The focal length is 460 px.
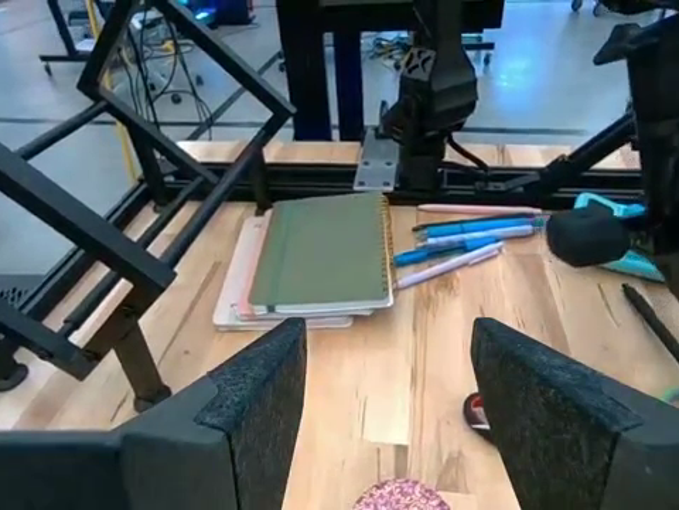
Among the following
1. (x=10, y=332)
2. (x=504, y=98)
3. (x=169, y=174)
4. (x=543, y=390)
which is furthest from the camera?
(x=504, y=98)

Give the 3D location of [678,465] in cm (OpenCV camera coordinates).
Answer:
(3.6, 2.2, 4.7)

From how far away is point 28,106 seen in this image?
298.7cm

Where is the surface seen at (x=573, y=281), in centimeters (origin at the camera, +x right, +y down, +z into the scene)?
(23.5, 2.6, 45.1)

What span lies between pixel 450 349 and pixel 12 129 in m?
3.185

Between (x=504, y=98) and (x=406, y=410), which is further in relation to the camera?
(x=504, y=98)

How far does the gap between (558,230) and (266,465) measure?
1.038 ft

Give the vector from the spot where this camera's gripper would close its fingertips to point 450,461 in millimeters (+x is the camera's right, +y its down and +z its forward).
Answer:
(65, 124, 207)

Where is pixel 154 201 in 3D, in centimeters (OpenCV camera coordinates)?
(-23.9, -6.9, 59.9)

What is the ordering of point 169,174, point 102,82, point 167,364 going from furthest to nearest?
1. point 169,174
2. point 102,82
3. point 167,364

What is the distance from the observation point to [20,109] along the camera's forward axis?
2.970 m

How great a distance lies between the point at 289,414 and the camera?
86mm

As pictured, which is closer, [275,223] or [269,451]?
[269,451]

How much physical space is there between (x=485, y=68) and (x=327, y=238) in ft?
10.965

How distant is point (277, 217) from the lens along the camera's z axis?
52.0 cm

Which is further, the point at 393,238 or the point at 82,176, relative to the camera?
the point at 82,176

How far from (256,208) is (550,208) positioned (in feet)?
1.196

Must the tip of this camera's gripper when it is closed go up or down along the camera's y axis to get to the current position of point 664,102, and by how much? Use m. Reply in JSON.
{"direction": "up", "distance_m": 0.118}

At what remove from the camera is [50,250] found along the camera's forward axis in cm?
181.6

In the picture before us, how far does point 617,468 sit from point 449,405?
0.311 metres

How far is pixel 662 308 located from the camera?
1.360ft

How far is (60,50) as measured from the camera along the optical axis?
154.93 inches

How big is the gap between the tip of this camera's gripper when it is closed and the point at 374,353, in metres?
0.296

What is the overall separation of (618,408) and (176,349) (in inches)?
15.92

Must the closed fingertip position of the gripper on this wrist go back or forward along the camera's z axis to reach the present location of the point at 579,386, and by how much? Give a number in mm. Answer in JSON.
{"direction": "back", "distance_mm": 40}

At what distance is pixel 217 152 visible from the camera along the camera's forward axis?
2.362ft

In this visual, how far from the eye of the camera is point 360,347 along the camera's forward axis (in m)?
0.402
